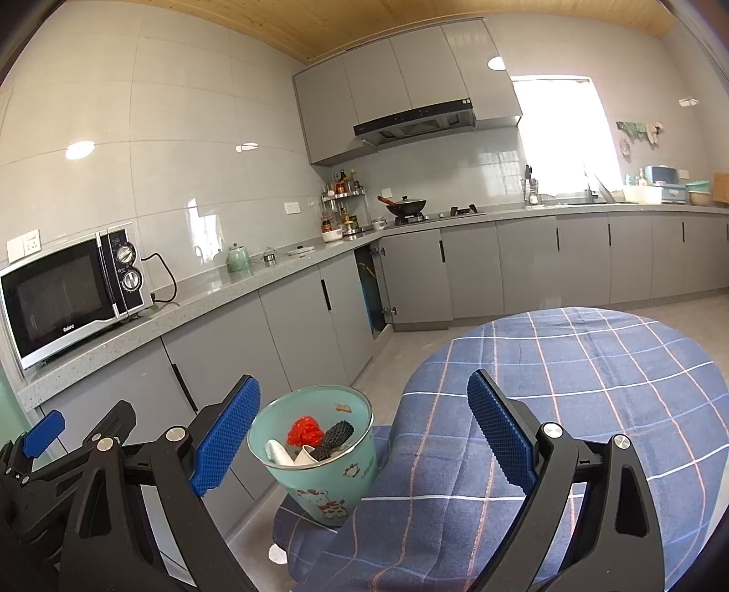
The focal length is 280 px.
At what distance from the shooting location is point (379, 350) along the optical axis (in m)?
1.889

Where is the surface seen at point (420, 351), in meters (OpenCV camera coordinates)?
(0.396, 0.344, 1.816)

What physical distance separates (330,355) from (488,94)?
209.2cm

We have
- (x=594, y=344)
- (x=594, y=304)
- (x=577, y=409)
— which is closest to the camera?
(x=577, y=409)

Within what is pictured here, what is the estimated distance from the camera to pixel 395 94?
1.766m

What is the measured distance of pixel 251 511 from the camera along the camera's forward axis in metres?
0.732

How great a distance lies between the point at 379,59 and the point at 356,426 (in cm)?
251.6

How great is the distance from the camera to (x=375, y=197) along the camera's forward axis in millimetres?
2452

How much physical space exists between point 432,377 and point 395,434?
0.135m

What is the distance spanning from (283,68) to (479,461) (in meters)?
2.934

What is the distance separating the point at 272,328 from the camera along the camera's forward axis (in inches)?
38.34

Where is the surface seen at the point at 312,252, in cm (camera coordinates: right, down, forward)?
(-21.6, -21.1, 125.7)

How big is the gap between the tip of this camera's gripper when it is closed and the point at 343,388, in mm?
410

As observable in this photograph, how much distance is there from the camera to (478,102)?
1.563 m

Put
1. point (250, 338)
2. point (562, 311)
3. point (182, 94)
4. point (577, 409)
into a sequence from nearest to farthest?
1. point (577, 409)
2. point (562, 311)
3. point (250, 338)
4. point (182, 94)

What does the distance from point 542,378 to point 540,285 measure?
5.230ft

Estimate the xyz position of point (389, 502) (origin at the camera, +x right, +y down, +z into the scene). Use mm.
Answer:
(34, 237, 266)

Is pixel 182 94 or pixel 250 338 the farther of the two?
pixel 182 94

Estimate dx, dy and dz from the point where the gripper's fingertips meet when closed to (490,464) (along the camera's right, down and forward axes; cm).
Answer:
(14.3, 14.7, 12.0)

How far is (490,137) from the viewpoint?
1.895 metres

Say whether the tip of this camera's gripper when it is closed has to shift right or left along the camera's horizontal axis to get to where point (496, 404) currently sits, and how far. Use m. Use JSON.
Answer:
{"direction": "right", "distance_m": 0.046}

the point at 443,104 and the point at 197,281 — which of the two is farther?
the point at 443,104

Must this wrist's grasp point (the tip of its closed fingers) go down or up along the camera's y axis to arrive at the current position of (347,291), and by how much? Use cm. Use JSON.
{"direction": "up", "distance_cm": 8.0}

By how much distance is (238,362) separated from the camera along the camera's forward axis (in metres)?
0.815

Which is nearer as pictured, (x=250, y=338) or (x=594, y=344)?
(x=594, y=344)

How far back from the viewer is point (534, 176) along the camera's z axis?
1862mm

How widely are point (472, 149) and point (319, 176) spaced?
4.507 feet
